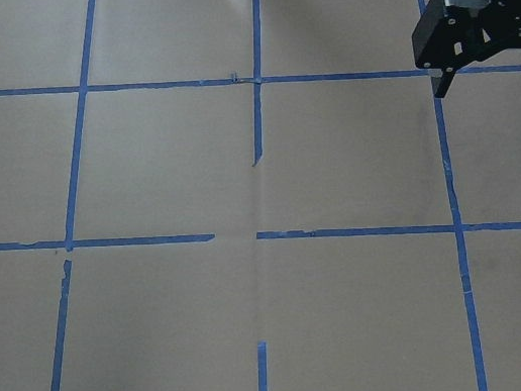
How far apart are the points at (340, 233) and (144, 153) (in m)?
0.284
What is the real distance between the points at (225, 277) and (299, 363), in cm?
13.9
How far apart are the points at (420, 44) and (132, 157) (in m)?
0.511
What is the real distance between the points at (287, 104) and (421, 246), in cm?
26.6
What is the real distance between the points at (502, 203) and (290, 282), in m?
0.285
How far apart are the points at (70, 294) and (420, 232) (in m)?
0.438
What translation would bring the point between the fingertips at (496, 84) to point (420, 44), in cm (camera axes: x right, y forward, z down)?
-7.2, -4.8, -1.8
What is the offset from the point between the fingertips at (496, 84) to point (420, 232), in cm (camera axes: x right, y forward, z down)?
1.7, 30.9, 11.2
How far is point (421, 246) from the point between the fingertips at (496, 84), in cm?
33.1
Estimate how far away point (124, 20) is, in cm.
104.0
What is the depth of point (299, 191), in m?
0.906
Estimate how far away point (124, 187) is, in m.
0.925
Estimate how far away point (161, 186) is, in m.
0.920
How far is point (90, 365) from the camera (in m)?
0.828
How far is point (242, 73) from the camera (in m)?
0.989
